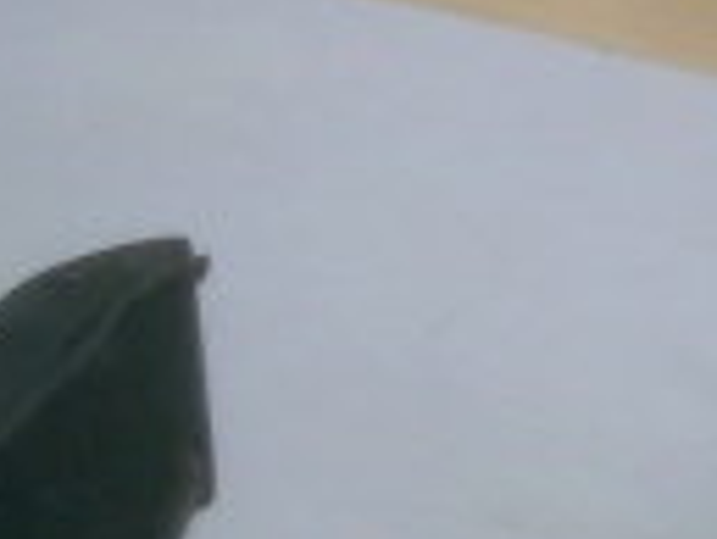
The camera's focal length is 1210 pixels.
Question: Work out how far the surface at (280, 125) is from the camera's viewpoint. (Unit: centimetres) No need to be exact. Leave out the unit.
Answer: 44

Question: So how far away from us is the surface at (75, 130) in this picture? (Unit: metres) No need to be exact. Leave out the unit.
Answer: 0.46

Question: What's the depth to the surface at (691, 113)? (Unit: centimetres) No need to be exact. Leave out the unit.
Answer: 40

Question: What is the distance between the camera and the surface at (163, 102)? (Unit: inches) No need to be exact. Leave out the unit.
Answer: 18

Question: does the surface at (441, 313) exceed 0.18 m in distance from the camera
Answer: yes

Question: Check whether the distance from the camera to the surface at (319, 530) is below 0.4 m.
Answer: yes

